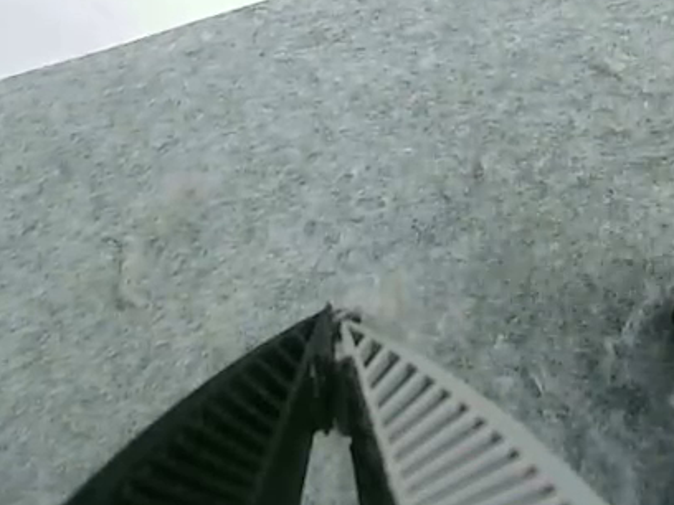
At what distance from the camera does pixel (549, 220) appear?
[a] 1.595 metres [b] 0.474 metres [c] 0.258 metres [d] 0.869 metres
[c]
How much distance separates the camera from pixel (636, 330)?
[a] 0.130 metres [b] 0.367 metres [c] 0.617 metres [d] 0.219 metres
[d]
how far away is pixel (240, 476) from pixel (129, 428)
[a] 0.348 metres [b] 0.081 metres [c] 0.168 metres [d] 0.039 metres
[c]
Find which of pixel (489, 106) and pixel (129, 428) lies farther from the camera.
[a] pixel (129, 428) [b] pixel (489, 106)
[b]
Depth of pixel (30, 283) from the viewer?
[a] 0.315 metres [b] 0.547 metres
[a]
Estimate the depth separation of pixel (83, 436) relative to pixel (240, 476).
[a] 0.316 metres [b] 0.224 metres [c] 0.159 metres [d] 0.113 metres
[c]
